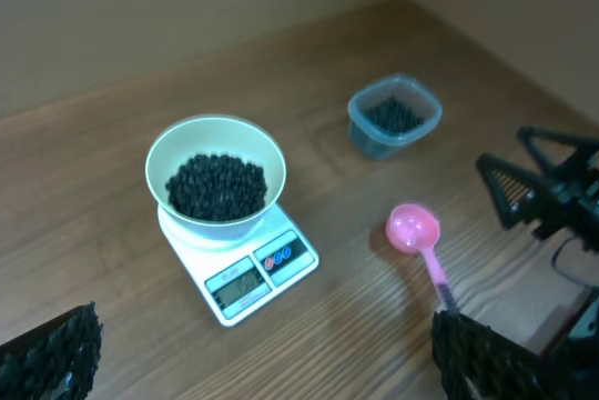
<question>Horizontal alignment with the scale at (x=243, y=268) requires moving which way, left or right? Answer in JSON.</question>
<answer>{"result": "left"}</answer>
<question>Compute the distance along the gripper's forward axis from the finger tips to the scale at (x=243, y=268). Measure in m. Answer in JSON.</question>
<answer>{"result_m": 0.296}</answer>
